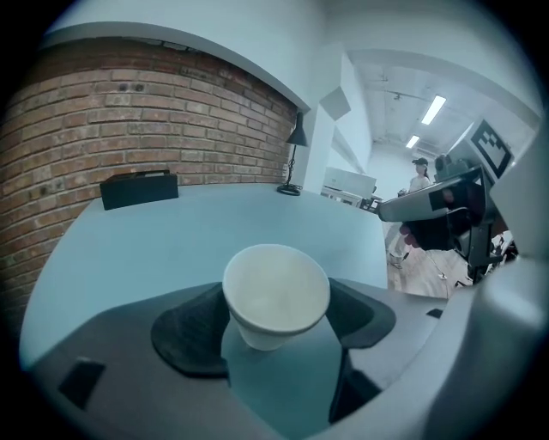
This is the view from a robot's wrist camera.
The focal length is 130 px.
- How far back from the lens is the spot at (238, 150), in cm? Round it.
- 71 centimetres
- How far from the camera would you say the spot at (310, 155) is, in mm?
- 968 millimetres
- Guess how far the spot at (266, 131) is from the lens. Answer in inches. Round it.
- 31 inches
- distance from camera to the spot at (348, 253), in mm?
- 263 millimetres
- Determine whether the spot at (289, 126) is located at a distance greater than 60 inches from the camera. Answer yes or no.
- no
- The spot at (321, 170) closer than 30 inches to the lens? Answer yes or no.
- no
